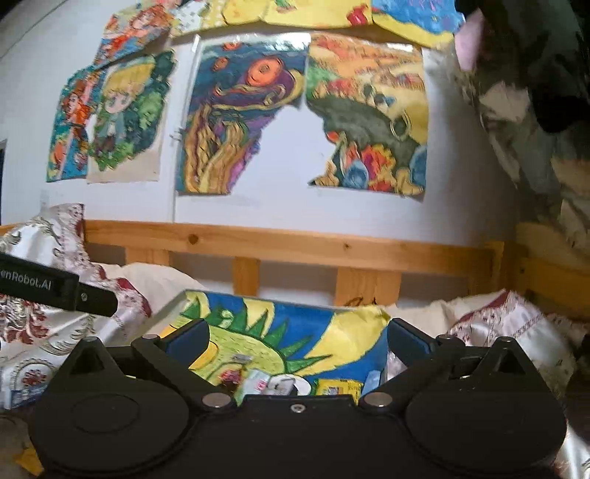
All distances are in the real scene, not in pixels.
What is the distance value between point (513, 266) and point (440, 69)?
0.456 metres

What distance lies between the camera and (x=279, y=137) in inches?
20.43

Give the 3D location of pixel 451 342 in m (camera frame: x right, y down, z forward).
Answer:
(0.054, 0.031, 0.083)

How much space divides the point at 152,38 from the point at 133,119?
0.789ft

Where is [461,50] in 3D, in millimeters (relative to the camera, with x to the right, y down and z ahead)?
(235, -294, 262)

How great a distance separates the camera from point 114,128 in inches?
21.12

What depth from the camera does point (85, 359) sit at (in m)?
0.063

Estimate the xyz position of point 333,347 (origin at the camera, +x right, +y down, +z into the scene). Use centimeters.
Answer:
(5.0, 13.4, 37.6)

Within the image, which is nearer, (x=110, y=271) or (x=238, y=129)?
(x=110, y=271)

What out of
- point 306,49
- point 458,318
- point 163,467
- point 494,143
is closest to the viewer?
point 163,467

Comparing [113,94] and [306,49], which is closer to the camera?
[306,49]

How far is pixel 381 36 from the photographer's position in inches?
17.79

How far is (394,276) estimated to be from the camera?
47.2 cm

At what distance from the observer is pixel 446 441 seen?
3.7 centimetres

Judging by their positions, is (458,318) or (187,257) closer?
(458,318)

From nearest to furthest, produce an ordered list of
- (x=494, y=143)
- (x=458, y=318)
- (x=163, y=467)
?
1. (x=163, y=467)
2. (x=458, y=318)
3. (x=494, y=143)

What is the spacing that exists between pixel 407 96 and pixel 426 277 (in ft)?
1.227

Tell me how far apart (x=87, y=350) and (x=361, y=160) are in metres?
0.534

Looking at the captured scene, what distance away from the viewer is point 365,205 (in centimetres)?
52.6

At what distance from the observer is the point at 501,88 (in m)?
0.283

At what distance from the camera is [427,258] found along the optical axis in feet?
1.514

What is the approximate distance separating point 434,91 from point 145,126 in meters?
0.663

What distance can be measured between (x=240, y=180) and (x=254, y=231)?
0.427 ft
